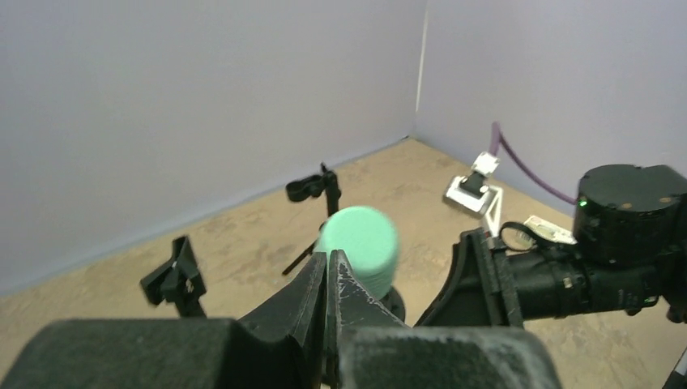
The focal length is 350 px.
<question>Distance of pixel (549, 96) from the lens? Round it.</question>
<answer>69 cm</answer>
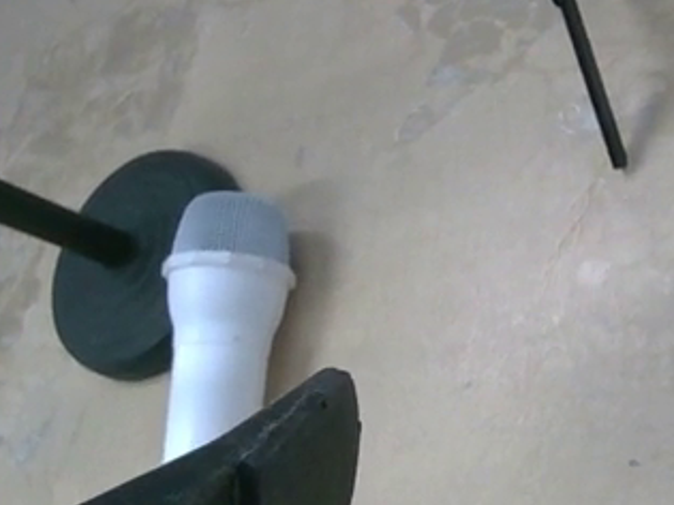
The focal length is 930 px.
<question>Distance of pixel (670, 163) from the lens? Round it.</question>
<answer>31 cm</answer>
